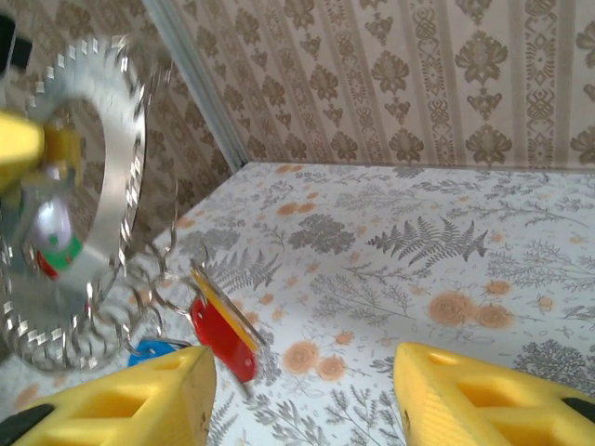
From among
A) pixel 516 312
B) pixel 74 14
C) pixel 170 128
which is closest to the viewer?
pixel 516 312

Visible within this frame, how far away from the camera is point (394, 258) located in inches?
18.91

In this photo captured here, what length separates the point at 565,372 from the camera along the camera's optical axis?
30.2 centimetres

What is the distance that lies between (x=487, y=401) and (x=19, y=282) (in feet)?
0.650

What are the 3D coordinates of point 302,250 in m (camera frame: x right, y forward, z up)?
(0.004, 0.567, -0.043)

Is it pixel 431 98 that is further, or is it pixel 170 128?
pixel 170 128

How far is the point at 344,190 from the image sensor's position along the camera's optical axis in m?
0.665

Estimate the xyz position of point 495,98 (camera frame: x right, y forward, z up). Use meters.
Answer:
(0.285, 0.523, 0.180)

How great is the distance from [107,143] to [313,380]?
1.062 feet

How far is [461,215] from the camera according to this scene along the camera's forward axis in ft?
1.646

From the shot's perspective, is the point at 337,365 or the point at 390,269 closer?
the point at 337,365

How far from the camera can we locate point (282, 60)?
2.364 feet

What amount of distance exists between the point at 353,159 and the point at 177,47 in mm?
492

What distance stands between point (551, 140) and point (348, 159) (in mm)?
371

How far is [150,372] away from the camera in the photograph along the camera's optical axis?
7.5 cm

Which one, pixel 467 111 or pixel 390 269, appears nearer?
pixel 390 269

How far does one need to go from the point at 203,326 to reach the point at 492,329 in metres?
0.316

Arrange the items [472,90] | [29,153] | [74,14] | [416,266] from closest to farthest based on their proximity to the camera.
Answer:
1. [29,153]
2. [416,266]
3. [472,90]
4. [74,14]

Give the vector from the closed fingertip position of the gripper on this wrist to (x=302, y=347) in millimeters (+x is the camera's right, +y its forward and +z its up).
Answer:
(2, 327, -110)

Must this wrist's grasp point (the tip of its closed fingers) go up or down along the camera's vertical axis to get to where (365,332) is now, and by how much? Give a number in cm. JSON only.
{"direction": "down", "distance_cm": 8.7}

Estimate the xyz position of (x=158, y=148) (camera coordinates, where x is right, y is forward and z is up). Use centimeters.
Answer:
(-33.6, 85.9, 17.7)

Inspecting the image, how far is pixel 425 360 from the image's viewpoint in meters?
0.077

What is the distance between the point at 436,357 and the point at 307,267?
453 mm

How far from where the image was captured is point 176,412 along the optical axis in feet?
0.217

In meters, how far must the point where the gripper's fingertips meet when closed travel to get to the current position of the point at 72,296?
0.103

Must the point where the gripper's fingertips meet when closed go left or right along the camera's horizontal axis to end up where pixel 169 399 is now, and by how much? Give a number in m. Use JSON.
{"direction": "left", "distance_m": 0.025}

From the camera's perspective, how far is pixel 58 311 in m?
0.147
